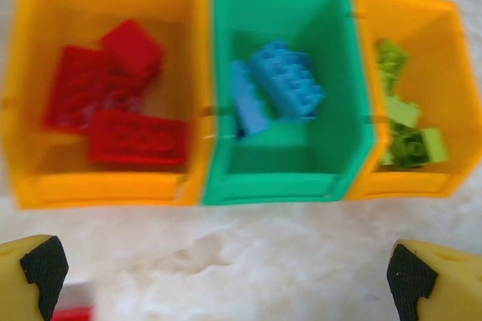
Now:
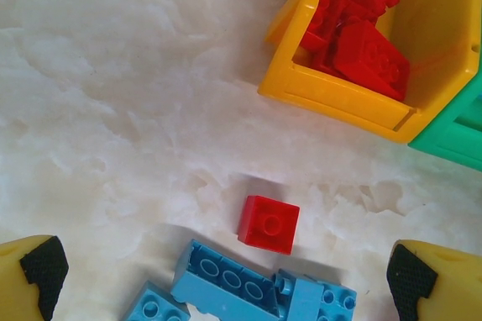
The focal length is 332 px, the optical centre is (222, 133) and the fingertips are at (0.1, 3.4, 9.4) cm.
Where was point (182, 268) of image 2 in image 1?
out of view
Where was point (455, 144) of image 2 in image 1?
[244, 190]
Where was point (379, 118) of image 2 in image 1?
[158, 191]
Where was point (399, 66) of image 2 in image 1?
[170, 131]
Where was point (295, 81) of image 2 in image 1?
[50, 190]
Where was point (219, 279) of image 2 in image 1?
out of view
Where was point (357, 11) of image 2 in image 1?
[121, 83]
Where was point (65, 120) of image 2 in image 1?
out of view
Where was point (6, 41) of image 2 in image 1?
out of view
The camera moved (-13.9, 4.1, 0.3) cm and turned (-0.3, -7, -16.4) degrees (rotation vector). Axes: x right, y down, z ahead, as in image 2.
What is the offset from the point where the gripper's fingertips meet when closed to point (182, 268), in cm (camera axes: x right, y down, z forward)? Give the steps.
Match in image 1: out of view, so can't triangulate
Depth ≈ 19.4 cm
Right of the camera = (x - centre x) * depth / focal length = (182 - 222) * 19.4 / 332 = -2.3 cm
Down from the camera = (y - centre y) * depth / focal length = (268 - 133) * 19.4 / 332 = 7.9 cm
From the fingertips = (right, down, depth) - fingertips = (-2.3, 7.9, 19.4) - (0.1, 3.4, 9.4) = (-2.4, 4.5, 10.0) cm
Between the fingers? no
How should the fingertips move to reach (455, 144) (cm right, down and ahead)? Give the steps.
Match in image 1: (244, 190)
Lens distortion: small
With the camera's turn undone = (244, 190) rotated by (0.3, 7, 16.4) degrees = (268, 199)
Parallax in x = 268 - 455 = -187 px
Pixels from centre = 268 - 222 = 46 px
Depth = (focal length * move right - pixels from centre * move ahead) / parallax = (332 * (-13.9) - 46 * 0.3) / (-187) = (-4614.8 - 13.8) / (-187) = -4628.6 / (-187) = 24.8 cm
Right of the camera ≈ 17.7 cm
Down from the camera ≈ 0.8 cm
From the fingertips = (right, down, depth) - fingertips = (17.7, 0.8, 24.8) - (0.1, 3.4, 9.4) = (17.6, -2.6, 15.4) cm
Between the fingers? no
